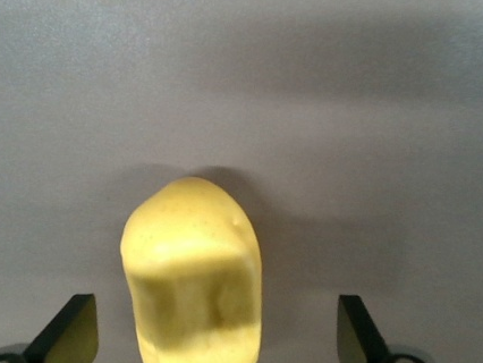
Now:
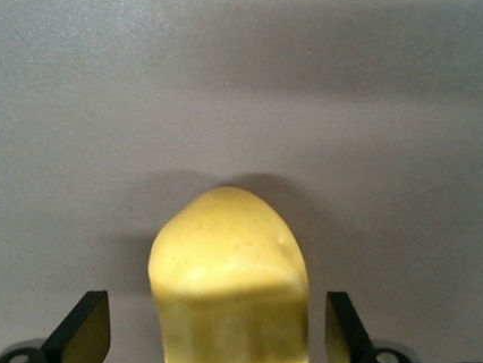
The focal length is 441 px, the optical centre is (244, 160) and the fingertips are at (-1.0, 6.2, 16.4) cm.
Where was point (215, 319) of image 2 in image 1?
[176, 287]
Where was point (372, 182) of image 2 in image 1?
[320, 173]
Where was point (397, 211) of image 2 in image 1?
[342, 200]
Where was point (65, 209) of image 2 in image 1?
[49, 199]
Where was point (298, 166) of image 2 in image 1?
[256, 160]
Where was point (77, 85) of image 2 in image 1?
[60, 89]
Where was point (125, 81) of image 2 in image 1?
[102, 85]
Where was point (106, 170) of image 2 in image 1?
[85, 164]
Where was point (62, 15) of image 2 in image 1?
[47, 27]
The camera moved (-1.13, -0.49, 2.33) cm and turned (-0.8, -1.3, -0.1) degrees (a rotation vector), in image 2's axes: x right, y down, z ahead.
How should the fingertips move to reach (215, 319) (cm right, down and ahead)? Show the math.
Same point in image 1: (176, 287)
Lens distortion: small
Without the rotation = (176, 287) rotated by (0.8, 1.3, 0.1) degrees = (186, 280)
Parallax in y = 280 − 319 = -39 px
Pixels from centre = 280 − 160 = 120 px
Depth = (focal length × move down − pixels from centre × move ahead) ÷ parallax = (441 × (-0.49) − 120 × 2.33) ÷ (-39) = (-216.09 − 279.6) ÷ (-39) = -495.69 ÷ (-39) = 12.7 cm
Right of the camera = (x − centre x) × depth ÷ focal length = (215 − 244) × 12.7 ÷ 441 = -0.8 cm
Down from the camera = (y − centre y) × depth ÷ focal length = (319 − 160) × 12.7 ÷ 441 = 4.6 cm
From the fingertips = (right, down, depth) − fingertips = (-0.8, 4.6, 12.7) − (-1.0, 6.2, 16.4) = (0.2, -1.6, -3.7) cm
Would closing now pinch that exact spot? no
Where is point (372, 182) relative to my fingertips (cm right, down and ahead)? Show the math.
Same point in image 1: (320, 173)
Lens distortion: small
Without the rotation = (320, 173) rotated by (0.8, 1.3, 0.1) degrees = (330, 167)
Parallax in x = 330 − 372 = -42 px
Pixels from centre = 330 − 244 = 86 px
Depth = (focal length × move right − pixels from centre × move ahead) ÷ parallax = (441 × (-1.13) − 86 × 2.33) ÷ (-42) = (-498.33 − 200.38) ÷ (-42) = -698.71 ÷ (-42) = 16.6 cm
Right of the camera = (x − centre x) × depth ÷ focal length = (372 − 244) × 16.6 ÷ 441 = 4.8 cm
Down from the camera = (y − centre y) × depth ÷ focal length = (182 − 160) × 16.6 ÷ 441 = 0.8 cm
From the fingertips = (right, down, depth) − fingertips = (4.8, 0.8, 16.6) − (-1.0, 6.2, 16.4) = (5.8, -5.4, 0.2) cm
Would closing now pinch that exact spot? no
